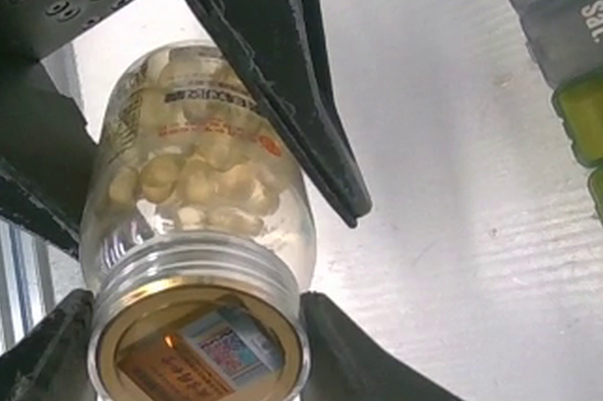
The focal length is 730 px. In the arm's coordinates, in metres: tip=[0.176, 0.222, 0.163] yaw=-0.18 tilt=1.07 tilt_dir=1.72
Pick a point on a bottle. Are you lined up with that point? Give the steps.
Bottle: pixel (199, 244)
Going straight down, the gripper lands at: (405, 298)
Gap right in the image ≈ 0.012 m, after correcting for the viewing angle (in raw pixels, the point is left of the landing spot)
Gap up in the image ≈ 0.011 m
Image right, in the arm's axes = (cos(yaw), sin(yaw)) = (cos(-0.18), sin(-0.18)) = (0.984, -0.179)
Image up, in the arm's axes = (-sin(yaw), cos(yaw)) = (0.179, 0.984)
Move = gap right × image right + gap up × image up = 0.012 × (0.984, -0.179) + 0.011 × (0.179, 0.984) = (0.014, 0.009) m
Goal = tip + move = (0.176, 0.222) + (0.014, 0.009) = (0.190, 0.231) m
Distance to move = √(0.014² + 0.009²) = 0.017 m
Lined up (within 0.02 m)? 0.017 < 0.02, so yes
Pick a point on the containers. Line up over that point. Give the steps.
Containers: pixel (581, 0)
Going straight down, the gripper lands at: (405, 298)
Gap right in the image ≈ 0.065 m
Gap up in the image ≈ 0.094 m
Image right, in the arm's axes = (cos(yaw), sin(yaw)) = (cos(-0.18), sin(-0.18)) = (0.984, -0.179)
Image up, in the arm's axes = (-sin(yaw), cos(yaw)) = (0.179, 0.984)
Move = gap right × image right + gap up × image up = 0.065 × (0.984, -0.179) + 0.094 × (0.179, 0.984) = (0.081, 0.081) m
Goal = tip + move = (0.176, 0.222) + (0.081, 0.081) = (0.257, 0.303) m
Distance to move = √(0.081² + 0.081²) = 0.115 m
Lined up already (within 0.02 m)? 0.115 ≥ 0.02, so no
